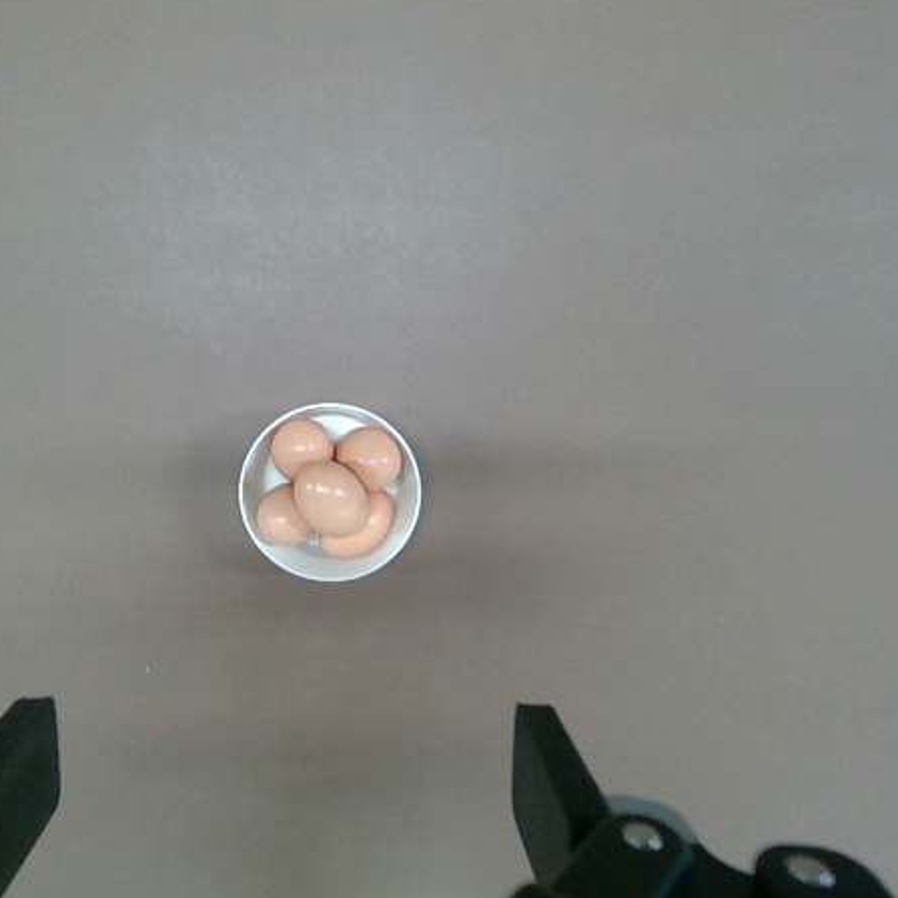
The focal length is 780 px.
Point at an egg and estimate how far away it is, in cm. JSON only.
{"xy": [331, 500], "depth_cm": 48.6}
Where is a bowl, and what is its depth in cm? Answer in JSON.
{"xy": [305, 560], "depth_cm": 51.5}
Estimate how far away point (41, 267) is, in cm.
52.8
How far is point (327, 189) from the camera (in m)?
0.522
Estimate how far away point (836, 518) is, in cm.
55.3
